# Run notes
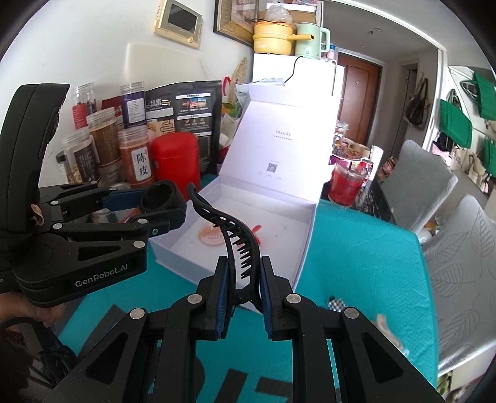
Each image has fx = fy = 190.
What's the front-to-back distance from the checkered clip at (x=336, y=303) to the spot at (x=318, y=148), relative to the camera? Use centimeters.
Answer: 14.2 centimetres.
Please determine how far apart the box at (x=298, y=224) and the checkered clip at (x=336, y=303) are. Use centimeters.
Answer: 19.4 centimetres.
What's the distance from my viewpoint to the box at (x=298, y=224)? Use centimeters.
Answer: 38.9 centimetres.
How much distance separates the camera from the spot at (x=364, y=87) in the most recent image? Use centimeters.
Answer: 256.6 centimetres.
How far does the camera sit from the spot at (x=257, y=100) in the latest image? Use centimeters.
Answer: 43.4 centimetres.
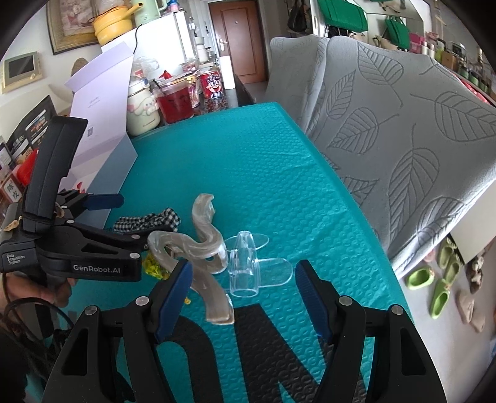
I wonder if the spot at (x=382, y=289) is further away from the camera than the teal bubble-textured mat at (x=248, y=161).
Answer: No.
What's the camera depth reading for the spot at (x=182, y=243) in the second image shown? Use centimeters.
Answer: 14.5 centimetres.
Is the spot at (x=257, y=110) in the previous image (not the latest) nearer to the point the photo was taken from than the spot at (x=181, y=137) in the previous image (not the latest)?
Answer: No.
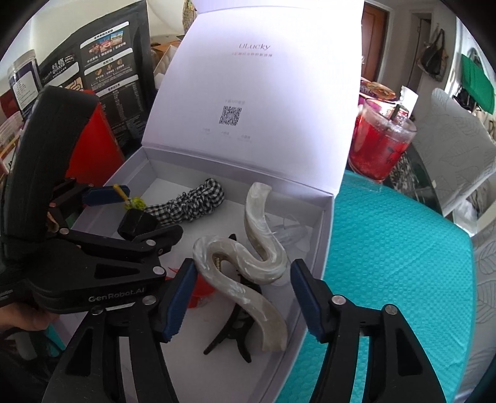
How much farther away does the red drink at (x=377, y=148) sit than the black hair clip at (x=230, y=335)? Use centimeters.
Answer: 7.8 centimetres.
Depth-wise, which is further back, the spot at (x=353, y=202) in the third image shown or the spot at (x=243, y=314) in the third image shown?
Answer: The spot at (x=353, y=202) in the third image shown.
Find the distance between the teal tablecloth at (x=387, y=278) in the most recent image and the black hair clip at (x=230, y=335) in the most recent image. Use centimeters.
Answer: 16.7 centimetres.
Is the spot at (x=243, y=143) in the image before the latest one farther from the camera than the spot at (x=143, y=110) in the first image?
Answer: No.
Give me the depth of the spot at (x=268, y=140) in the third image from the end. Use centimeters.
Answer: 40.4 centimetres.
